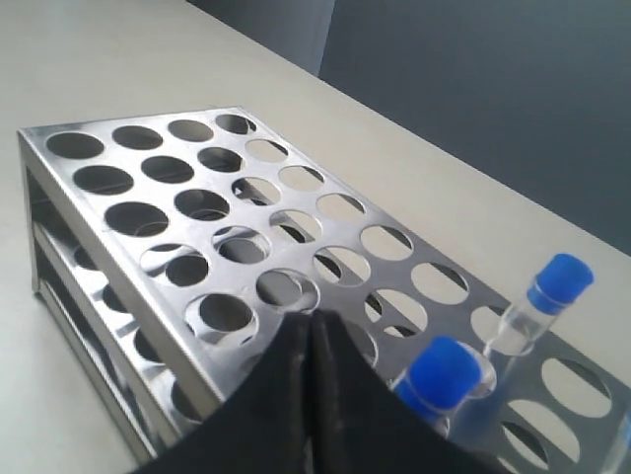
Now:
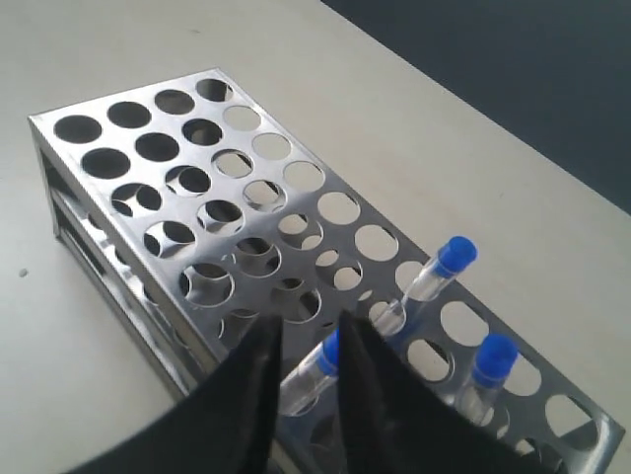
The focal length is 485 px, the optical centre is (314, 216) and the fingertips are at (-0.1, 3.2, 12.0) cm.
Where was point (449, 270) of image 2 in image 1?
[555, 300]
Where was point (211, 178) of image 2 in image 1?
[230, 203]
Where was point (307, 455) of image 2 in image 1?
out of view
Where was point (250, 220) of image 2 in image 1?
[279, 250]
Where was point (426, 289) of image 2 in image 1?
[513, 340]
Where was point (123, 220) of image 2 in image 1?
[127, 249]
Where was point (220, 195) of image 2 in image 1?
[241, 221]
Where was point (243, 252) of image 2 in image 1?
[268, 291]
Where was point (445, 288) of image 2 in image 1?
[540, 339]
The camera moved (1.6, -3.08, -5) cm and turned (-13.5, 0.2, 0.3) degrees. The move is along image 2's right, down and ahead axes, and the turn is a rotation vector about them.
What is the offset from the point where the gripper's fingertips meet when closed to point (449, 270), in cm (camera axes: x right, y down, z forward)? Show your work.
Same point in image 1: (555, 300)
Lens distortion: small
Corrected for the turn = (555, 300) rotated by (13.5, -0.2, -0.3) degrees = (550, 184)
Shift in x = 550 - 449 = 101 px
Pixels from centre = 550 - 314 = 236 px
Depth = (focal length · move right - pixels from centre · move ahead) / shift = (485 · 1.6 - 236 · (-5)) / 101 = (776 - (-1180)) / 101 = 1956 / 101 = 19.4 cm
Right of the camera = (x - centre x) · depth / focal length = (449 - 314) · 19.4 / 485 = 5.4 cm
Down from the camera = (y - centre y) · depth / focal length = (270 - 216) · 19.4 / 485 = 2.2 cm
Offset = (right, down, depth) - fingertips = (5.4, 2.2, 19.4) - (-0.1, 3.2, 12.0) = (5.5, -1.0, 7.4) cm
Is that point where the fingertips would close? no
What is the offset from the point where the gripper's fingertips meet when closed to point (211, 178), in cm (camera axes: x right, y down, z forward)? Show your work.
Same point in image 1: (230, 203)
Lens distortion: small
Corrected for the turn = (230, 203) rotated by (13.5, -0.2, -0.3) degrees = (225, 86)
Shift in y = 86 - 178 = -92 px
Pixels from centre = 86 - 216 = -130 px
Depth = (focal length · move down - pixels from centre · move ahead) / shift = (485 · (-3.08) - (-130) · (-5)) / (-92) = (-1493.8 - 650) / (-92) = -2143.8 / (-92) = 23.3 cm
Right of the camera = (x - centre x) · depth / focal length = (211 - 314) · 23.3 / 485 = -4.9 cm
Down from the camera = (y - centre y) · depth / focal length = (178 - 216) · 23.3 / 485 = -1.8 cm
Offset = (right, down, depth) - fingertips = (-4.9, -1.8, 23.3) - (-0.1, 3.2, 12.0) = (-4.8, -5.0, 11.3) cm
Is that point where the fingertips would close? no
